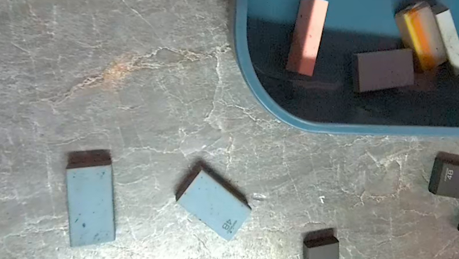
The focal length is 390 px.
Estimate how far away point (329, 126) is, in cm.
20.3
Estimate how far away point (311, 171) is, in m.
0.28
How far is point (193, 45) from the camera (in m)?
0.25
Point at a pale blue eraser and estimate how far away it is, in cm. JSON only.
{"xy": [87, 179], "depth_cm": 22.6}
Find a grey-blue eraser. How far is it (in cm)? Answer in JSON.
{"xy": [207, 198], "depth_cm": 24.9}
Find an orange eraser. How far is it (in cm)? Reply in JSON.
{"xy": [312, 6], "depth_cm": 23.7}
